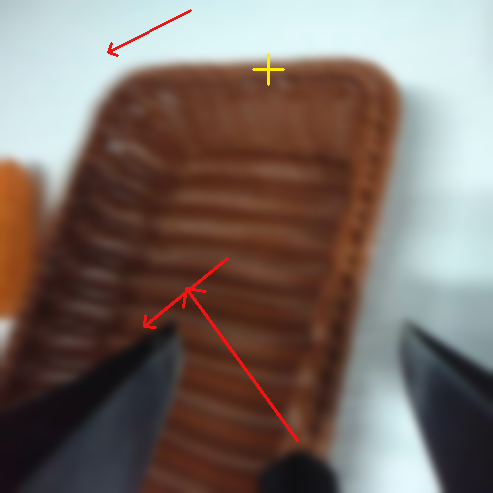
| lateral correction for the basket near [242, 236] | left |
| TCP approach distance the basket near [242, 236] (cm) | 18.0 |
